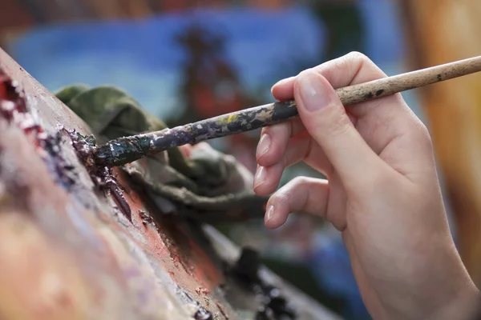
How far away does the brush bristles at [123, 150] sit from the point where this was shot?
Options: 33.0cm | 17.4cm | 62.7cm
33.0cm
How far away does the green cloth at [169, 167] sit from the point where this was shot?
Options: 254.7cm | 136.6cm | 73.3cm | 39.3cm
39.3cm
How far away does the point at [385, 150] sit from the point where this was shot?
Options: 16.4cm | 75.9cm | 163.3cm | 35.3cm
35.3cm
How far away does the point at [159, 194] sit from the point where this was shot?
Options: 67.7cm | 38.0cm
38.0cm
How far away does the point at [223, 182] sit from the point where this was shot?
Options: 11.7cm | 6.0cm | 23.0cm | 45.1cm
45.1cm
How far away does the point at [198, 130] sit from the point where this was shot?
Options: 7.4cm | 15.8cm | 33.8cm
33.8cm
